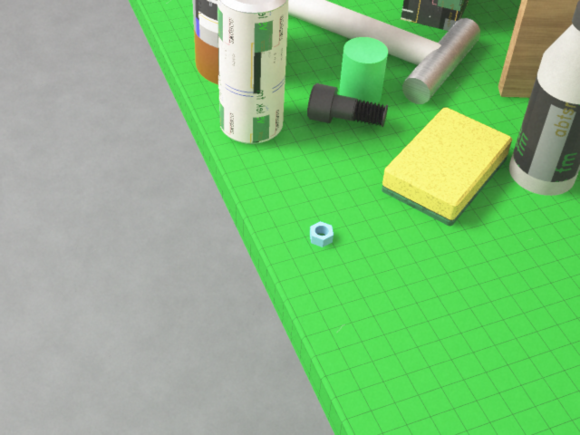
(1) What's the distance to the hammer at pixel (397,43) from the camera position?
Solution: ~798mm
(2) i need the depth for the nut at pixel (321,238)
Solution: ~645mm
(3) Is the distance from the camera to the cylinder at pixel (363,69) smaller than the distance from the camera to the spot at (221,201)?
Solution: Yes
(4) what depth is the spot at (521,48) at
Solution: ~741mm
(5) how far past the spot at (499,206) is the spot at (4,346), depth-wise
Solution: ~756mm
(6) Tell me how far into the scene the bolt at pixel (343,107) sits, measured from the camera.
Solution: ~729mm
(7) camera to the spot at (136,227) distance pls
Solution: ~1639mm
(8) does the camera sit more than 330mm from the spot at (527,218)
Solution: Yes
